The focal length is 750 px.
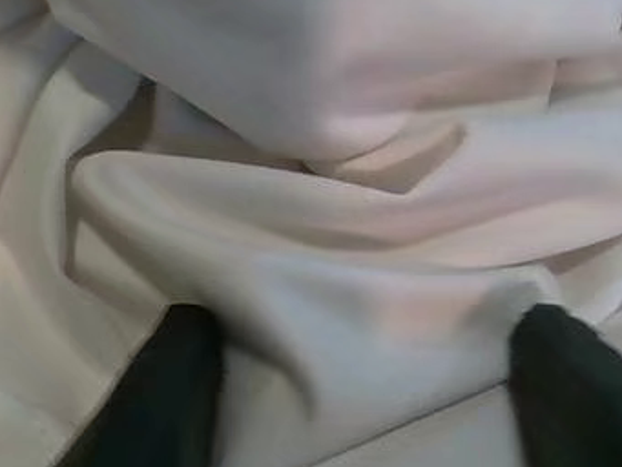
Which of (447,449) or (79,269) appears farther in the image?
(79,269)

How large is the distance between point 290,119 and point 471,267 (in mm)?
33

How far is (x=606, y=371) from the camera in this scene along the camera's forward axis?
0.087m

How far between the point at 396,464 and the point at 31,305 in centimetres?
6.2

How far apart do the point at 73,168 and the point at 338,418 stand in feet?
0.181

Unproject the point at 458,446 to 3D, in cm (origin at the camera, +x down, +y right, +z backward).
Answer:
(2.7, 1.9, -9.4)

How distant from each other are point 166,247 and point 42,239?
0.093ft

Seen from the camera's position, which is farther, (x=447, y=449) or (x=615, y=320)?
(x=615, y=320)

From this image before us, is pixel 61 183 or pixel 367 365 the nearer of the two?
pixel 367 365

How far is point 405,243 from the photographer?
0.337ft

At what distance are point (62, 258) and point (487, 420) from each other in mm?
67

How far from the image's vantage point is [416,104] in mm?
101

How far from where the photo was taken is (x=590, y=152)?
11.0cm

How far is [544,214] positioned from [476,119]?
0.020 metres

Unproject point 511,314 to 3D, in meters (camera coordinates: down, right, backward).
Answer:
(0.011, 0.027, -0.102)

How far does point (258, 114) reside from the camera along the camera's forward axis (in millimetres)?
96

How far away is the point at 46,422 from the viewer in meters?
0.106

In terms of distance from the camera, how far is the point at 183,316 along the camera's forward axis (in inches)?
3.79

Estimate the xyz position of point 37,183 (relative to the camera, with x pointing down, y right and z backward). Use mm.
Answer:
(-8, -43, -117)

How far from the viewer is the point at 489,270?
10.4 centimetres

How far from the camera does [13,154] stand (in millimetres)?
121
